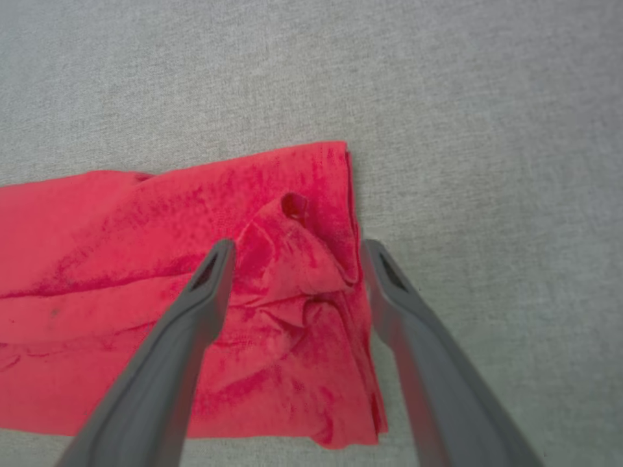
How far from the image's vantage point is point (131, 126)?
0.187 m

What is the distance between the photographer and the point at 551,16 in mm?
151

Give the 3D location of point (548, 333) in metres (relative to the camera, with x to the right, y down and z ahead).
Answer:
(0.097, 0.041, 0.133)

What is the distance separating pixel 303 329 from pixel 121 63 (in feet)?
0.679

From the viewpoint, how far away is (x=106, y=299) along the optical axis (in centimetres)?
16.0

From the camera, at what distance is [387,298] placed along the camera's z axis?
8.4 cm

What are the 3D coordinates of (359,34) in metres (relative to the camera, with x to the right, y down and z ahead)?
(0.025, -0.106, 0.168)

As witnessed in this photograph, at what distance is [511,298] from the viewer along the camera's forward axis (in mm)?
137

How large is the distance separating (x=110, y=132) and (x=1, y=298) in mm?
122

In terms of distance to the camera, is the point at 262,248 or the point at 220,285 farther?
the point at 262,248

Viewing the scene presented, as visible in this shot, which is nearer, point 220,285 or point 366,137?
point 220,285

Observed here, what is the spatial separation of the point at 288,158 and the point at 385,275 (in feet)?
0.273

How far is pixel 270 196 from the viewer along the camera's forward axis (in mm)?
152

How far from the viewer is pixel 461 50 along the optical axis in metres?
0.156

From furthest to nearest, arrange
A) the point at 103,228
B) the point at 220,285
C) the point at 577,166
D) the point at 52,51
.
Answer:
the point at 52,51, the point at 103,228, the point at 577,166, the point at 220,285

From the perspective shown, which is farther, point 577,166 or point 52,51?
point 52,51

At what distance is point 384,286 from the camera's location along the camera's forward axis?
8.7 cm

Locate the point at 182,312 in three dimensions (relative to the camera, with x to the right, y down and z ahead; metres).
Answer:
(-0.031, 0.019, 0.075)

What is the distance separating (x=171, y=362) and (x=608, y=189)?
0.574ft

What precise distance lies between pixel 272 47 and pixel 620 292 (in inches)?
7.92

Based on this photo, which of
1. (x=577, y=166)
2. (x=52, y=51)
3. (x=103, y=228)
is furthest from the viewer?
(x=52, y=51)

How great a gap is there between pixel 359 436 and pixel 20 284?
0.209 metres

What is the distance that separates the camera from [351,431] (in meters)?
0.135
